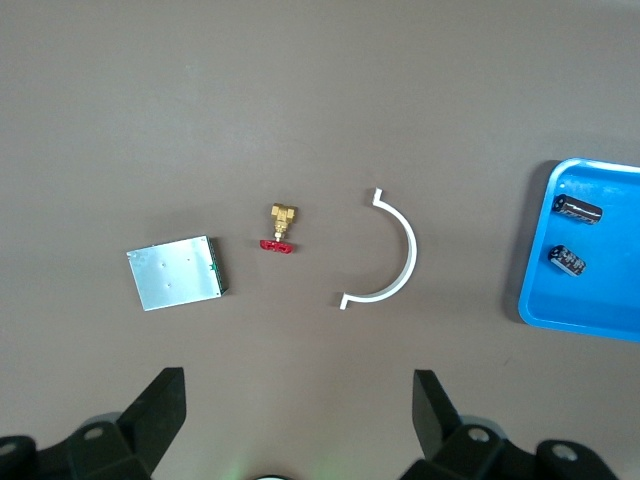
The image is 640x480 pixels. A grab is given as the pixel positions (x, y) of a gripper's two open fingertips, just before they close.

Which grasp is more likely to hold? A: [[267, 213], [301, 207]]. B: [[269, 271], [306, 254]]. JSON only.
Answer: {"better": "A", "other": "misses"}

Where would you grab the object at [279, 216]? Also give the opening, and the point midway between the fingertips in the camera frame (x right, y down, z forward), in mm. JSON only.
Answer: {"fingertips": [[270, 224], [294, 229]], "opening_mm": 39, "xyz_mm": [-65, -27, 613]}

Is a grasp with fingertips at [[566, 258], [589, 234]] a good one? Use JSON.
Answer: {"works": false, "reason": "finger_hits_object"}

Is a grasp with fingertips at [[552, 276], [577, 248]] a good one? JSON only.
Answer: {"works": true}

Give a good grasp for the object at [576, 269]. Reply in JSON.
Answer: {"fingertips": [[549, 271], [572, 247]]}

